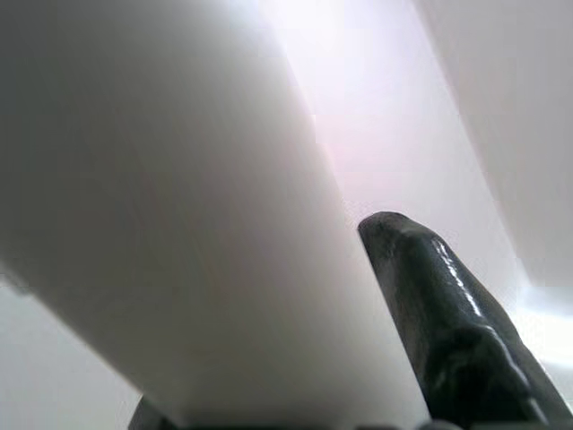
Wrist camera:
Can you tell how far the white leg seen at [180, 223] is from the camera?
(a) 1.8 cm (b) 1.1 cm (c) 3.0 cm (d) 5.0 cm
d
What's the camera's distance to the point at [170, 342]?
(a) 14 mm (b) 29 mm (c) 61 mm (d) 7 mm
c
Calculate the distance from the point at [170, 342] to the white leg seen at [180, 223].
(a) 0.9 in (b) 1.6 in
a
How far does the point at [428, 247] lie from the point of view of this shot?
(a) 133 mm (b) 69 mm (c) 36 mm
b
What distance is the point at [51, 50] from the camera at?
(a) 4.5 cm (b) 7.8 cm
a
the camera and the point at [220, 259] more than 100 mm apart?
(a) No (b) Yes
a
